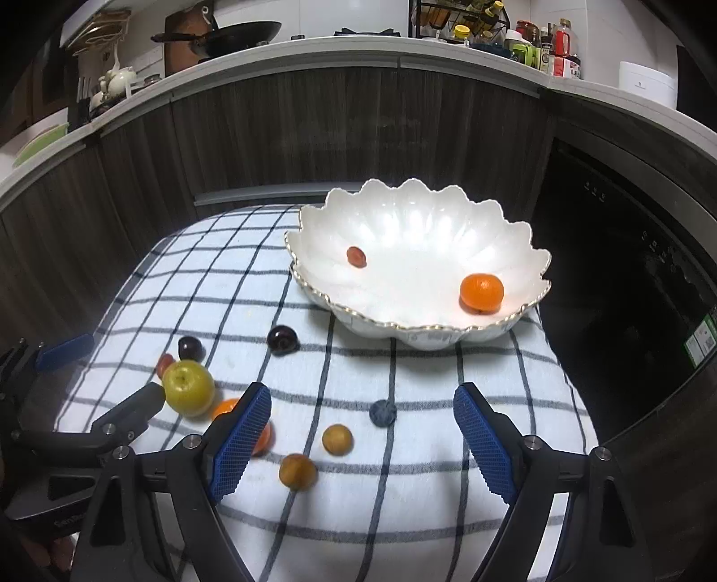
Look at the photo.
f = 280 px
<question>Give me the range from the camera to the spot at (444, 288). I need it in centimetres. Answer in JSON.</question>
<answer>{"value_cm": 30.3}</answer>
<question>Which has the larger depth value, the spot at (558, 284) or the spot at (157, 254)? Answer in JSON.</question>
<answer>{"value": "spot at (558, 284)"}</answer>
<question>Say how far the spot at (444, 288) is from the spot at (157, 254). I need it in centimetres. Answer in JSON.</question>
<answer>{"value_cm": 44.5}</answer>
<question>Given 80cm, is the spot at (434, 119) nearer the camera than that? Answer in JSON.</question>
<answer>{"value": true}</answer>
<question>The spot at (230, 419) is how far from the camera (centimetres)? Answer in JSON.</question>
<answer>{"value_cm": 8.1}</answer>
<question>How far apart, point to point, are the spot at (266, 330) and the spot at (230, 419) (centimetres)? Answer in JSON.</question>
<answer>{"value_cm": 19.6}</answer>
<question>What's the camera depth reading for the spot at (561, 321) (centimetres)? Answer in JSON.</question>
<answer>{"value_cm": 54.4}</answer>
